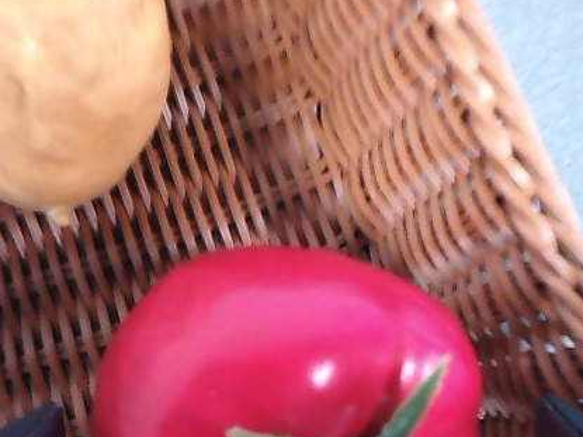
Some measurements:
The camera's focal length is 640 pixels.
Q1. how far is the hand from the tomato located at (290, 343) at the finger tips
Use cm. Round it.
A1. 2 cm.

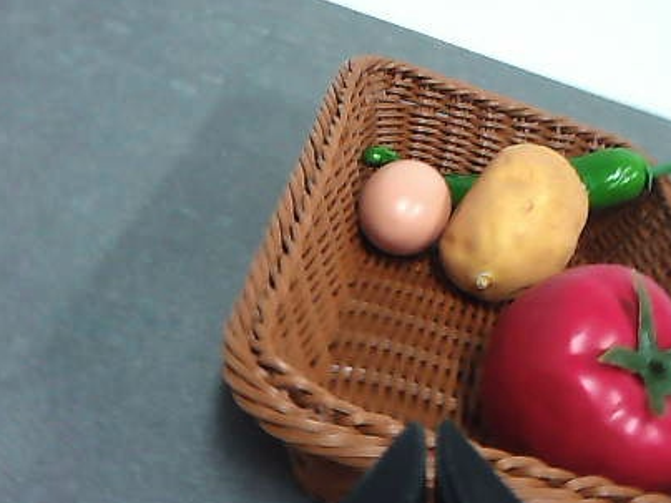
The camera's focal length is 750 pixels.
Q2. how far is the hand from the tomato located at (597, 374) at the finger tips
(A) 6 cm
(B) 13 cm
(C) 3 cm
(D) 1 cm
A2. B

